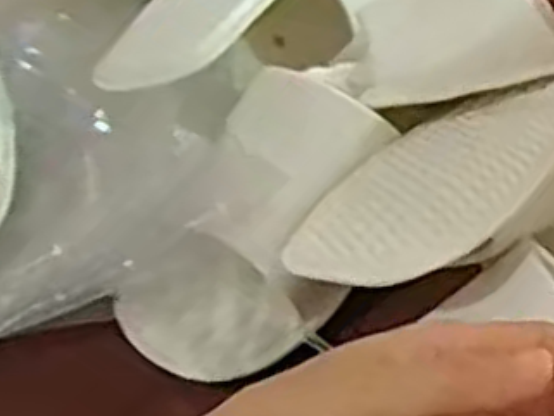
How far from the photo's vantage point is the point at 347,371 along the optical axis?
358 mm

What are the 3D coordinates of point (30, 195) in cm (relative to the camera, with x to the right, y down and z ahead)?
(-11.2, -0.5, 56.4)

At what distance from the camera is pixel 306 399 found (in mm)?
352

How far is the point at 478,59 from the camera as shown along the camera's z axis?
0.49 meters

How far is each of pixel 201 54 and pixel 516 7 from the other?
0.15m

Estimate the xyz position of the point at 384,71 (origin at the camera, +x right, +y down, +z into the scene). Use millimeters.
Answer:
(48, -61, 511)

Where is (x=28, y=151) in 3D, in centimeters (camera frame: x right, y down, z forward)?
(-11.6, -2.6, 58.2)

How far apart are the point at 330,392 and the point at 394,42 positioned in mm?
222

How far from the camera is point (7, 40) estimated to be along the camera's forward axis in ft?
2.06

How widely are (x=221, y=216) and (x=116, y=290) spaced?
58 millimetres

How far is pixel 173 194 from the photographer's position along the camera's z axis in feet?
1.63

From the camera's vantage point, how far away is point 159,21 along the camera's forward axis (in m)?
0.59

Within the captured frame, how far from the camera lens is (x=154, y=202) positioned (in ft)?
1.63

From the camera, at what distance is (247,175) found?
1.653ft

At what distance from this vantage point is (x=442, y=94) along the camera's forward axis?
499mm
